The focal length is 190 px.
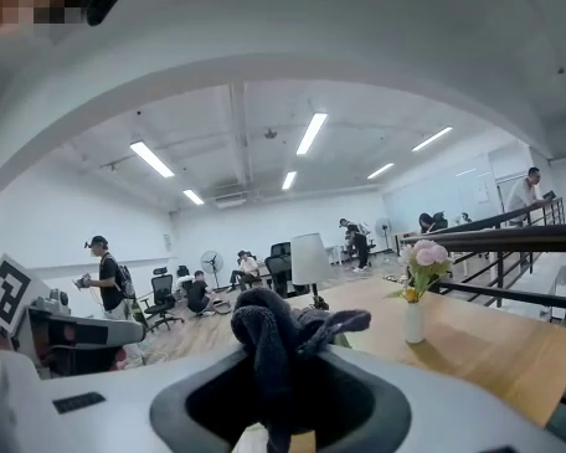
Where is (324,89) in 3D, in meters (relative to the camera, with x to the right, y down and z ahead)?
(0.689, -2.351, 2.854)

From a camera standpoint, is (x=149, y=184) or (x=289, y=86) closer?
(x=289, y=86)

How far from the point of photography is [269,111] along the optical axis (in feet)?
10.444

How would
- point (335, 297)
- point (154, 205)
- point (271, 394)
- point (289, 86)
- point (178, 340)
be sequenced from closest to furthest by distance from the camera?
point (271, 394) → point (335, 297) → point (178, 340) → point (289, 86) → point (154, 205)

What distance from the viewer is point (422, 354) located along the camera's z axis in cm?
35.3

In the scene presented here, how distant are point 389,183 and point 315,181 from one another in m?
2.558

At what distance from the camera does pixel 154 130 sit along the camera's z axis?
2626mm

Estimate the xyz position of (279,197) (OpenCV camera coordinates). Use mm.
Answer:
(-98, -896, 5866)

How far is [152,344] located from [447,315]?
3452 millimetres

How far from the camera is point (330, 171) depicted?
19.564ft

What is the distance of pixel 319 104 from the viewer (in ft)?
10.601

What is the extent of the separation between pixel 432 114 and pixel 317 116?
3.439m

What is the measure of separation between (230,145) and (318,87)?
1981mm

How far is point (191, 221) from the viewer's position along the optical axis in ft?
18.392

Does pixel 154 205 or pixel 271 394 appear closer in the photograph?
pixel 271 394

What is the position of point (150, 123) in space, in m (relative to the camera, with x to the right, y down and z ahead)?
(-2.035, -1.650, 2.438)

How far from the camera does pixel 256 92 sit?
267.2cm

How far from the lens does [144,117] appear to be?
226.9 cm

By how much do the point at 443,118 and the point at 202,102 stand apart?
5.266 meters

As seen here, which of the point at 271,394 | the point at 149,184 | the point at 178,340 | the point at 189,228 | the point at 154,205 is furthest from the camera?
the point at 189,228

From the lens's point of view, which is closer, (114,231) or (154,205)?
(114,231)

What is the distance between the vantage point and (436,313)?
52.4cm

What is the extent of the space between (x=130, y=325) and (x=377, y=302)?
36.54 inches
